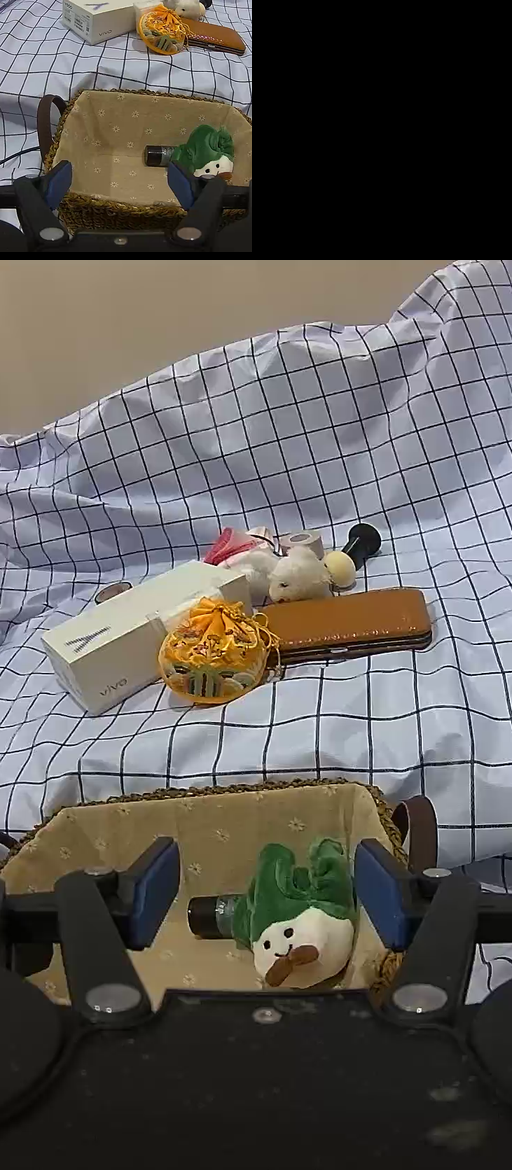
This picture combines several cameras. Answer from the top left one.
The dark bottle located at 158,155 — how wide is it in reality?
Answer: 3.7cm.
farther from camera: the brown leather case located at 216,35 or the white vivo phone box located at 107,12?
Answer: The brown leather case.
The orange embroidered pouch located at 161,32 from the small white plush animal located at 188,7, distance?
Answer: 14.2cm.
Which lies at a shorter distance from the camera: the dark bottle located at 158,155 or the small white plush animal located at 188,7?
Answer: The dark bottle.
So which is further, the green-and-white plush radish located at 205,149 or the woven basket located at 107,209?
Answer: The green-and-white plush radish.
